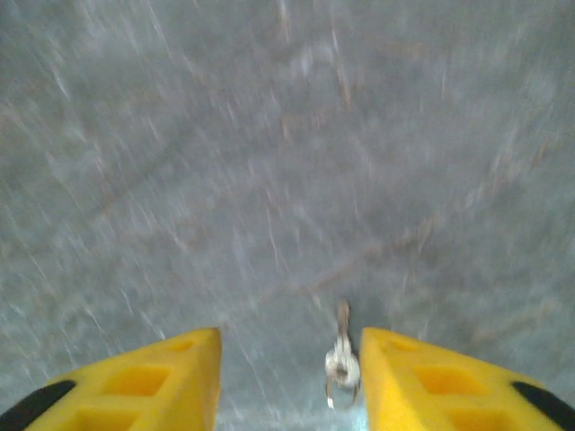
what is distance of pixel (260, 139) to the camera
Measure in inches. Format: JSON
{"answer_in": 6.5}
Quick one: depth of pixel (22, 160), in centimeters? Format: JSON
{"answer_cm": 20.8}
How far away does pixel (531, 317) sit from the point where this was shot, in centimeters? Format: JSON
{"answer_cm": 13.1}
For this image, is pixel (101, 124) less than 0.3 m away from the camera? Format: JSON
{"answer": true}
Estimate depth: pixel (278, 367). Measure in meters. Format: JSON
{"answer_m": 0.159}
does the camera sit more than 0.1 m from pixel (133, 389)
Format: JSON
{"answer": false}
